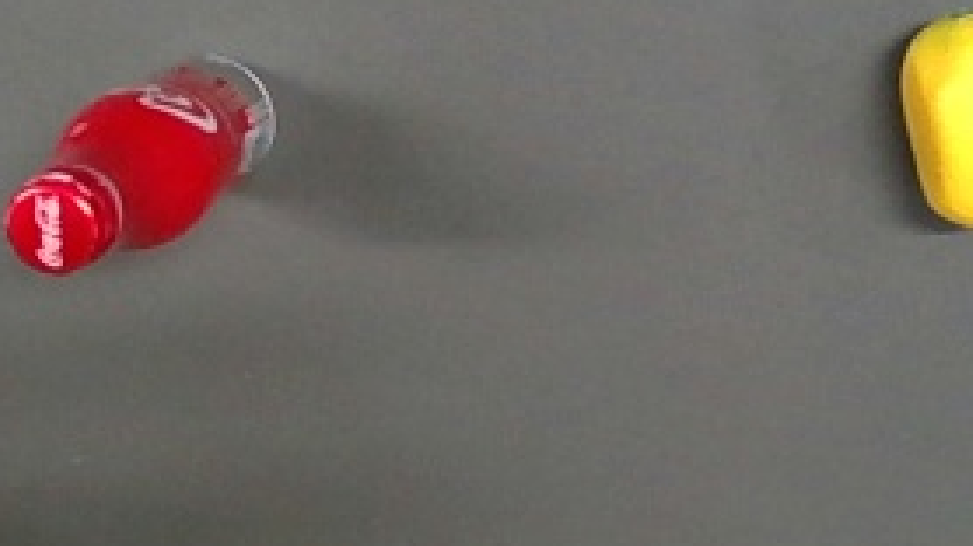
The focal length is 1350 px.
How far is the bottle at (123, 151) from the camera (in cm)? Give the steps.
Real size: about 4.9 cm
Edge pixels: (83, 108), (192, 223)
Apparent size = sqrt((192 - 83)^2 + (223 - 108)^2) = 158 px
Depth = focal length * real size / apparent size = 1350 * 4.9 / 158 = 41.9 cm
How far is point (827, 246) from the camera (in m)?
0.55
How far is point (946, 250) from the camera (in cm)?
55.1
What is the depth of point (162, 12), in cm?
52.8
